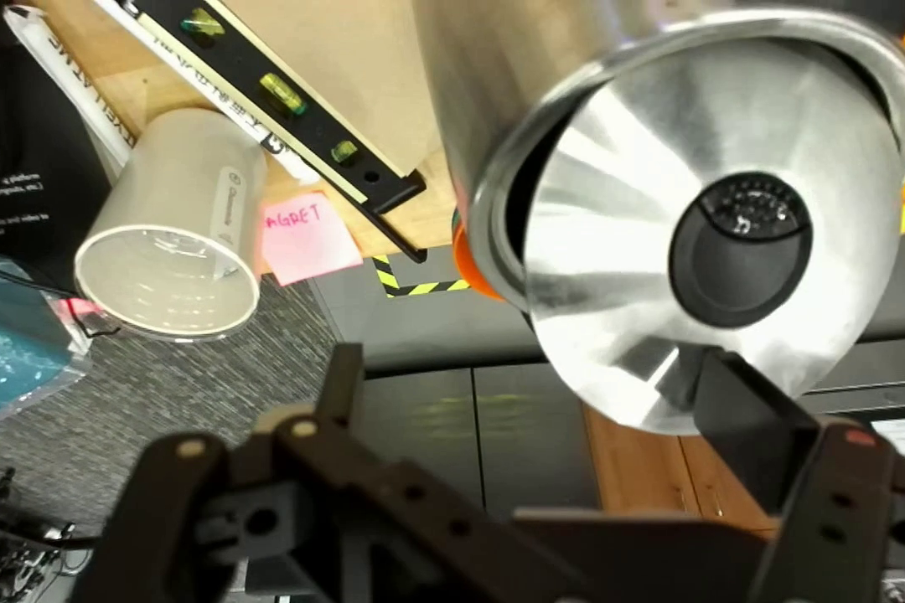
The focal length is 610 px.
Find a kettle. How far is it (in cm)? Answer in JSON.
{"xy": [682, 135], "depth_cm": 14.6}
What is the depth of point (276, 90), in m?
0.370
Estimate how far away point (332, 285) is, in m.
2.164
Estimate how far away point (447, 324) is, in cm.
240.0
